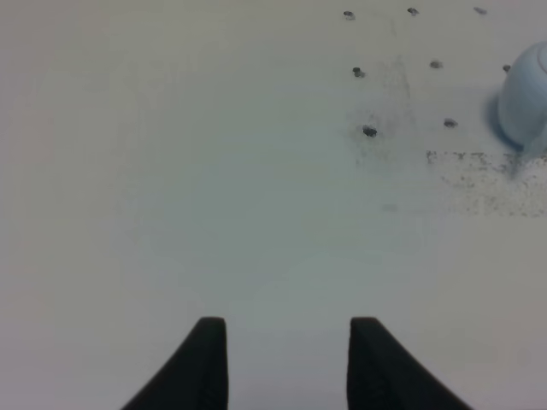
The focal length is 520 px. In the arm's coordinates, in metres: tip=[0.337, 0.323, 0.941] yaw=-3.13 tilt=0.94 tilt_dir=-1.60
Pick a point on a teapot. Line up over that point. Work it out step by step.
Teapot: at (526, 101)
Where the gripper would land: below the picture
Gap right in the picture: about 0.194 m
Gap up in the picture: about 0.231 m
Picture right, in the arm's axes = (cos(yaw), sin(yaw)) = (cos(-3.13), sin(-3.13)) = (-1.000, -0.012)
Picture up, in the arm's axes = (-sin(yaw), cos(yaw)) = (0.012, -1.000)
Move = gap right * picture right + gap up * picture up = 0.194 * (-1.000, -0.012) + 0.231 * (0.012, -1.000) = (-0.191, -0.233) m
New position = tip + move = (0.337, 0.323) + (-0.191, -0.233) = (0.146, 0.090) m
Length of the move = sqrt((-0.191)^2 + (-0.233)^2) = 0.301 m
Lined up already (within 0.02 m)? 0.301 >= 0.02, so no
